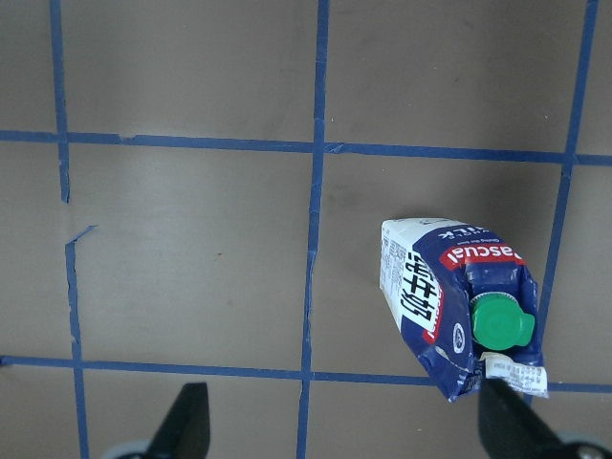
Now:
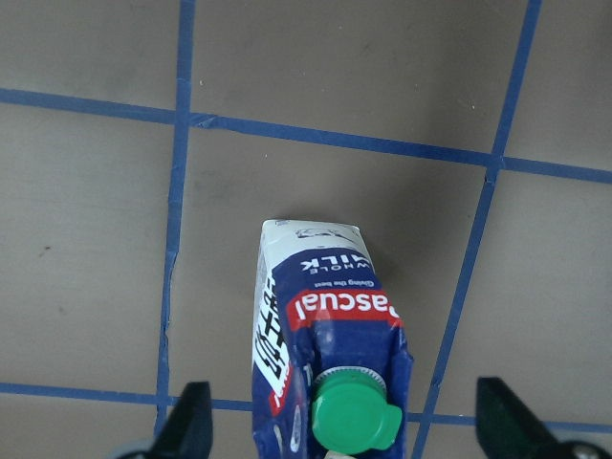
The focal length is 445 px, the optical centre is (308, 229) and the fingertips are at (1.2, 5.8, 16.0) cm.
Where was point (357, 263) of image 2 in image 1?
[482, 230]
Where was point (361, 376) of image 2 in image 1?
[503, 296]
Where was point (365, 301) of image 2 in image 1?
[496, 250]
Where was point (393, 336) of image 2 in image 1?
[520, 271]
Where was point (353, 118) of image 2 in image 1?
[449, 135]
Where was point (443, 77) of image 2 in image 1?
[519, 97]
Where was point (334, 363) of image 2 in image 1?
[481, 290]
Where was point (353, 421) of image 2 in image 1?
[501, 325]
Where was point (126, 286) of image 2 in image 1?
[278, 281]
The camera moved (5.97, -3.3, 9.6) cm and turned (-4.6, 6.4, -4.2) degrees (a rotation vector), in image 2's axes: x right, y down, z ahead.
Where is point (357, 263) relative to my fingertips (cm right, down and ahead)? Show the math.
Match in image 1: (482, 230)
Lens distortion: small
Without the rotation = (482, 230) rotated by (4.6, -6.4, 4.2) degrees = (428, 205)
Shift in x = 428 - 357 = 71 px
Pixels from centre = 428 - 308 = 120 px
Depth = (focal length * move right - pixels from centre * move ahead) / shift = (445 * 5.97 - 120 * 9.6) / 71 = (2656.65 - 1152) / 71 = 1504.65 / 71 = 21.2 cm
Right of the camera = (x - centre x) * depth / focal length = (357 - 308) * 21.2 / 445 = 2.3 cm
Down from the camera = (y - centre y) * depth / focal length = (263 - 229) * 21.2 / 445 = 1.6 cm
From the fingertips = (right, down, depth) - fingertips = (2.3, 1.6, 21.2) - (1.2, 5.8, 16.0) = (1.1, -4.2, 5.2) cm
Would the fingertips close on that exact spot? no
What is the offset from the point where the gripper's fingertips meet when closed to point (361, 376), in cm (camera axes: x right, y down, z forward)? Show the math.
Match in image 1: (503, 296)
Lens distortion: small
Without the rotation = (503, 296) rotated by (4.6, -6.4, 4.2) degrees = (441, 269)
Shift in y = 269 - 376 = -107 px
Pixels from centre = 269 - 229 = 40 px
Depth = (focal length * move down - pixels from centre * move ahead) / shift = (445 * (-3.3) - 40 * 9.6) / (-107) = (-1468.5 - 384) / (-107) = -1852.5 / (-107) = 17.3 cm
Right of the camera = (x - centre x) * depth / focal length = (361 - 308) * 17.3 / 445 = 2.1 cm
Down from the camera = (y - centre y) * depth / focal length = (376 - 229) * 17.3 / 445 = 5.7 cm
From the fingertips = (right, down, depth) - fingertips = (2.1, 5.7, 17.3) - (1.2, 5.8, 16.0) = (0.9, -0.1, 1.3) cm
Would the fingertips close on that exact spot? maybe
